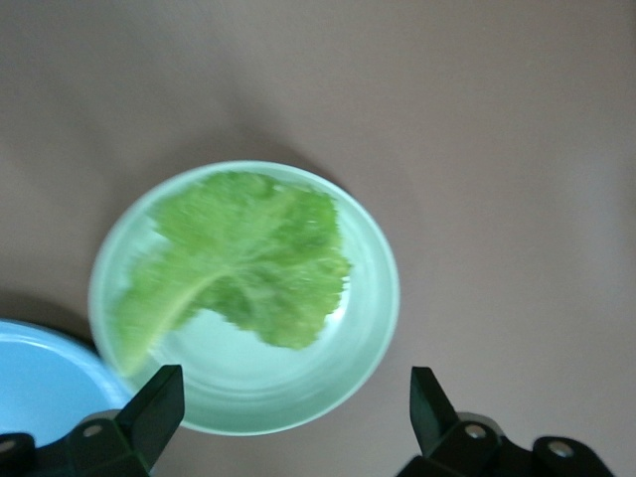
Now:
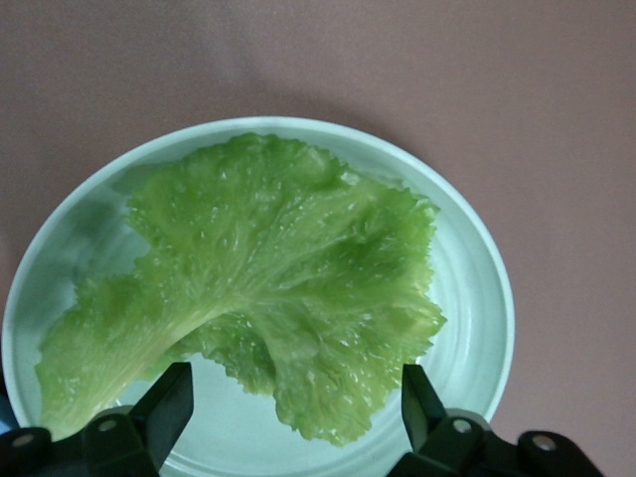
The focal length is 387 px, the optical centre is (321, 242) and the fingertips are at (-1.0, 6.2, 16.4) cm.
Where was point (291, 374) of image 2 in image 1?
[262, 309]
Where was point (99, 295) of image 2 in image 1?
[144, 277]
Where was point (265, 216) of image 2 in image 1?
[233, 217]
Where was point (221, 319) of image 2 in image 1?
[216, 283]
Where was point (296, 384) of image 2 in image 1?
[266, 315]
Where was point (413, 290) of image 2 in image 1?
[331, 251]
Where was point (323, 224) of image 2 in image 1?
[268, 217]
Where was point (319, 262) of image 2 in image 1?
[270, 240]
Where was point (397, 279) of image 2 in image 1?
[320, 245]
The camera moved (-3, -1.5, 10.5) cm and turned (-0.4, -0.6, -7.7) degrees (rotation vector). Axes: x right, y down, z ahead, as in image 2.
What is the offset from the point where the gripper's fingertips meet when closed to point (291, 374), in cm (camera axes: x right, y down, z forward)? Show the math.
Match in image 1: (262, 309)
Lens distortion: small
With the camera's turn undone = (262, 309) rotated by (0.4, 0.6, 7.7) degrees = (258, 298)
Parallax in y = 298 - 374 = -76 px
Pixels from centre = 298 - 242 = 56 px
Depth = (focal length * move down - pixels from centre * move ahead) / parallax = (387 * (-1.5) - 56 * 10.5) / (-76) = (-580.5 - 588) / (-76) = -1168.5 / (-76) = 15.4 cm
Right of the camera = (x - centre x) * depth / focal length = (291 - 321) * 15.4 / 387 = -1.2 cm
Down from the camera = (y - centre y) * depth / focal length = (374 - 242) * 15.4 / 387 = 5.3 cm
Offset = (right, down, depth) - fingertips = (-1.2, 5.3, 15.4) - (-1.0, 6.2, 16.4) = (-0.2, -0.9, -1.0) cm
Is that point where the fingertips would close? maybe
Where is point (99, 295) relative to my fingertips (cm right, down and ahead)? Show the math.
Match in image 1: (144, 277)
Lens distortion: small
With the camera's turn undone = (144, 277) rotated by (0.4, 0.6, 7.7) degrees = (146, 250)
Parallax in x = 146 - 99 = 47 px
Pixels from centre = 146 - 321 = -175 px
Depth = (focal length * move right - pixels from centre * move ahead) / parallax = (387 * (-3) - (-175) * 10.5) / 47 = (-1161 - (-1837.5)) / 47 = 676.5 / 47 = 14.4 cm
Right of the camera = (x - centre x) * depth / focal length = (99 - 321) * 14.4 / 387 = -8.3 cm
Down from the camera = (y - centre y) * depth / focal length = (295 - 242) * 14.4 / 387 = 2.0 cm
Offset = (right, down, depth) - fingertips = (-8.3, 2.0, 14.4) - (-1.0, 6.2, 16.4) = (-7.3, -4.2, -2.0) cm
Is that point where the fingertips would close? no
